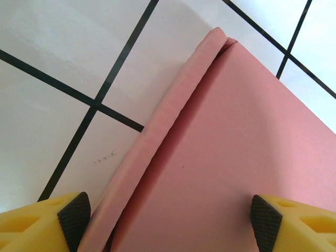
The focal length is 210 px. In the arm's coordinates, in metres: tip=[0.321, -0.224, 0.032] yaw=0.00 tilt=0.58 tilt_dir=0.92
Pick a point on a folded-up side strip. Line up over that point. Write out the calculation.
Folded-up side strip: at (158, 132)
Where the gripper would land: (170, 202)
Error right in the image: about -0.009 m
Error up in the image: about 0.032 m
Image right, in the arm's axes = (cos(yaw), sin(yaw)) = (cos(0.00), sin(0.00)) = (1.000, 0.000)
Image up, in the arm's axes = (-sin(yaw), cos(yaw)) = (0.000, 1.000)
Move = error right * image right + error up * image up = -0.009 * (1.000, 0.000) + 0.032 * (0.000, 1.000) = (-0.009, 0.032) m
Goal = tip + move = (0.321, -0.224) + (-0.009, 0.032) = (0.312, -0.192) m
Distance to move = sqrt((-0.009)^2 + 0.032^2) = 0.033 m
Lined up already (within 0.02 m)? 0.033 >= 0.02, so no
